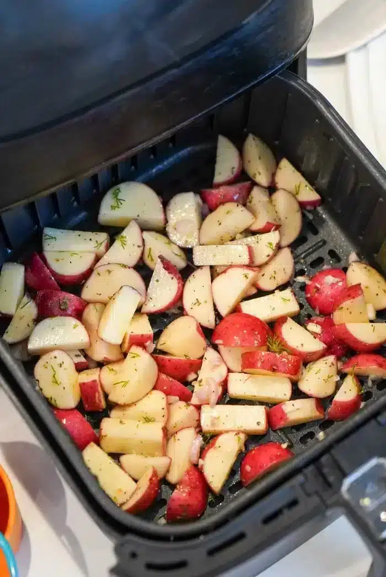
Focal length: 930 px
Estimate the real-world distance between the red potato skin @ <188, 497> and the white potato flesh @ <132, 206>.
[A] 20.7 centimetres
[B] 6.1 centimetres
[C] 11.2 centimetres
[A] 20.7 centimetres
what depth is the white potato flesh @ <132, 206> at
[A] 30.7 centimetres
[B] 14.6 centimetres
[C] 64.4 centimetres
[C] 64.4 centimetres
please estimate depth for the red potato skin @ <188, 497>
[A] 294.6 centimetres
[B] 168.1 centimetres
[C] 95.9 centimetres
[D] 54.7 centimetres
[D] 54.7 centimetres
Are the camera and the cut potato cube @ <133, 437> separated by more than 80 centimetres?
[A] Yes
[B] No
[B] No
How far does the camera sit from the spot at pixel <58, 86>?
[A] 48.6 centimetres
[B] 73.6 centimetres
[A] 48.6 centimetres
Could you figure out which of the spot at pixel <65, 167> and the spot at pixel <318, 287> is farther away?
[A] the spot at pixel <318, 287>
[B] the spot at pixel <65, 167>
[A] the spot at pixel <318, 287>
